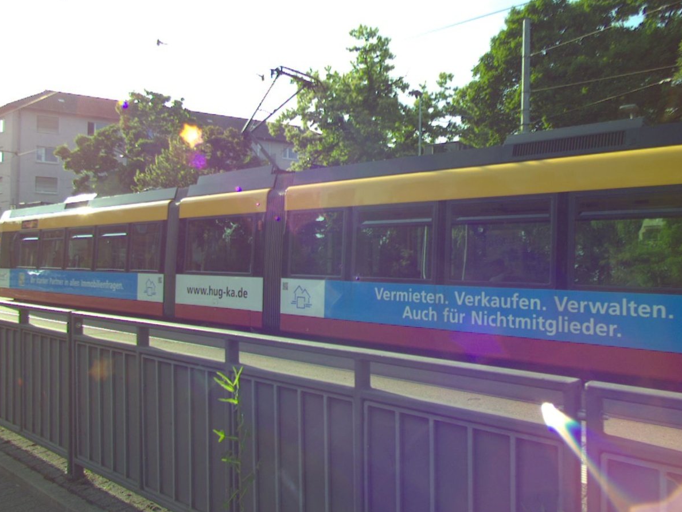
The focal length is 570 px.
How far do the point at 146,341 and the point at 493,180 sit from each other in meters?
7.21

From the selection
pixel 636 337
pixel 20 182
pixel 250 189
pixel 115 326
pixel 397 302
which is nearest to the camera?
pixel 636 337

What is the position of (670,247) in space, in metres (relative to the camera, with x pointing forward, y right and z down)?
(6.86, 3.84, -0.10)

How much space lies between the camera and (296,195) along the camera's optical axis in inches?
421

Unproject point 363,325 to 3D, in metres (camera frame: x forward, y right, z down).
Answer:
(9.58, 0.37, 1.12)

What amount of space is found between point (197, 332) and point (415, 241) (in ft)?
17.5

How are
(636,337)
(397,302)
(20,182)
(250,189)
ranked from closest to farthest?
(636,337), (397,302), (250,189), (20,182)

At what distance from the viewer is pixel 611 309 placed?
7223 millimetres

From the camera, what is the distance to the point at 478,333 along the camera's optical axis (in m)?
8.30

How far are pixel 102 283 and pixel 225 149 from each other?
28.8 m

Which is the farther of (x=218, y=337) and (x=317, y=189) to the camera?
(x=218, y=337)

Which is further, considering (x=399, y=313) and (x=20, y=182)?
(x=20, y=182)

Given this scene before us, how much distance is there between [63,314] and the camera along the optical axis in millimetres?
17073

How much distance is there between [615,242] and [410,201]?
3368 mm

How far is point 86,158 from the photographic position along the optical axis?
35027mm

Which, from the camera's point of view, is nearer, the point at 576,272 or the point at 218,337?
the point at 576,272

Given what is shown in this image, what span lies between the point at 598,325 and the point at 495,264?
2940mm

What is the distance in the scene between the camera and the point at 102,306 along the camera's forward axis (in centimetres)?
1502

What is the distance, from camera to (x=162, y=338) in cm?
1168

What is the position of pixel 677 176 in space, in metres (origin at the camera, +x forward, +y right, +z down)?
(6.87, 3.93, -0.91)

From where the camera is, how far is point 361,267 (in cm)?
969

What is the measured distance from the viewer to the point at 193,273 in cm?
1265

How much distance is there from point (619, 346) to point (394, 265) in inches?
211
